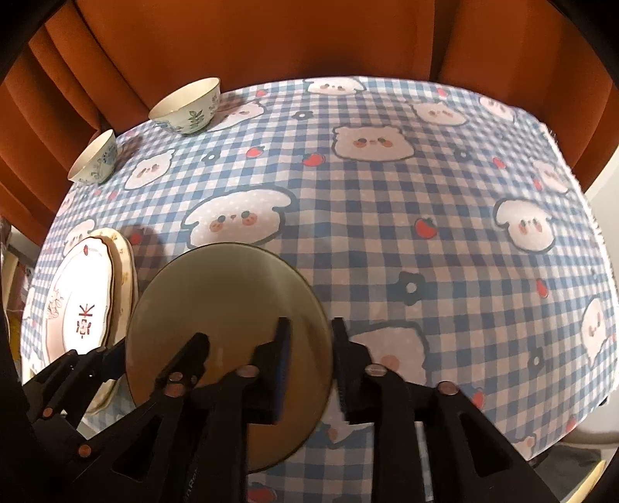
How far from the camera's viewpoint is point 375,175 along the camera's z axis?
232 millimetres

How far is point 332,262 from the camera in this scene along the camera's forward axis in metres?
0.196

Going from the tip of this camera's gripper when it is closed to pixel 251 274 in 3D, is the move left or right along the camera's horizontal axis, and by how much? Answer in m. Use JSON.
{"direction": "left", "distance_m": 0.032}

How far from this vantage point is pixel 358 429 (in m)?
0.140

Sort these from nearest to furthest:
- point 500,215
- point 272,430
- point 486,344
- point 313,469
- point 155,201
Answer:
point 272,430 < point 313,469 < point 486,344 < point 500,215 < point 155,201

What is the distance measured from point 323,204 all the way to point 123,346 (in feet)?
0.667

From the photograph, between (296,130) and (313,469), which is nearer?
(313,469)

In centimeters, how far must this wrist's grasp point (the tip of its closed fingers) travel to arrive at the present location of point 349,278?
7.3

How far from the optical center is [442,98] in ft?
0.983

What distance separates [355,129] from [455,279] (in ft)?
0.727

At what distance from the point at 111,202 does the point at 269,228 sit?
0.300 m

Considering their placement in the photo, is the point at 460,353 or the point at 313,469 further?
the point at 460,353

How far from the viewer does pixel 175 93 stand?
0.938 feet

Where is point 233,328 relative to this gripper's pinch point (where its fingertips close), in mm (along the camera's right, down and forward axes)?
(-44, 0, 1)

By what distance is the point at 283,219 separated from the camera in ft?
0.720

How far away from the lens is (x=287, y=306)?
0.119 m

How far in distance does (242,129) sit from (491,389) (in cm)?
42.3

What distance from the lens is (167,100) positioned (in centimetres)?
28.2

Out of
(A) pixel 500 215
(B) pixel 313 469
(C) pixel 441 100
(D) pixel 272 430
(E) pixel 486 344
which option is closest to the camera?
(D) pixel 272 430

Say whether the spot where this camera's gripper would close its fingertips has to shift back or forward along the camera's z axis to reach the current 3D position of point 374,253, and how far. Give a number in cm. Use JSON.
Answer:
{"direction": "forward", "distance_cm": 6.6}

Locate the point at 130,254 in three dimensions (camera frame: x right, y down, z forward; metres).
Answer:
(-0.165, -0.010, 0.176)

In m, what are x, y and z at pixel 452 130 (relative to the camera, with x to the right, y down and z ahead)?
(0.214, -0.199, 0.262)

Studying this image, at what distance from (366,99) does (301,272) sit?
313 mm

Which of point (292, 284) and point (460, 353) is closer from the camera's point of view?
point (292, 284)

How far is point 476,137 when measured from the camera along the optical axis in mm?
254

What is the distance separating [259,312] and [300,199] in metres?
0.136

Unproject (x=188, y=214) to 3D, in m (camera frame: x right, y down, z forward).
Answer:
(-0.133, -0.056, 0.238)
